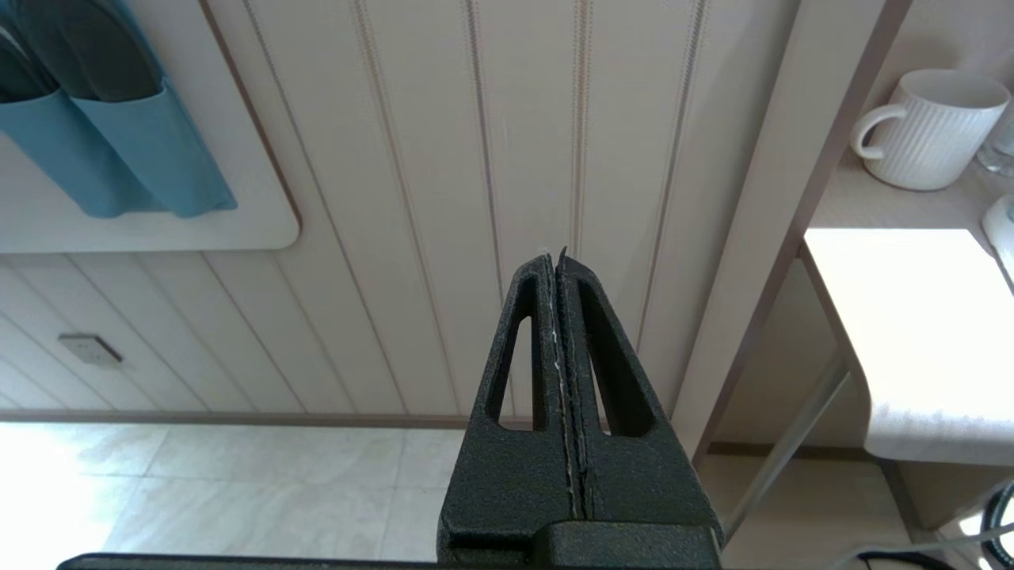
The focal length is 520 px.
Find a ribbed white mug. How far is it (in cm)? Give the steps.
Position in the image: (945, 108)
Opposite edges: (891, 98), (974, 155)
Apparent span = √((974 − 891)² + (155 − 98)²) = 101 px
Physical span ≈ 8.9 cm
Depth = focal length × physical span ÷ apparent span = 520 × 8.9 ÷ 101 = 45.8 cm
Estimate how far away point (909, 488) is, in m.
1.003
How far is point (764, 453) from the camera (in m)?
1.085
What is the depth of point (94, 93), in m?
0.539
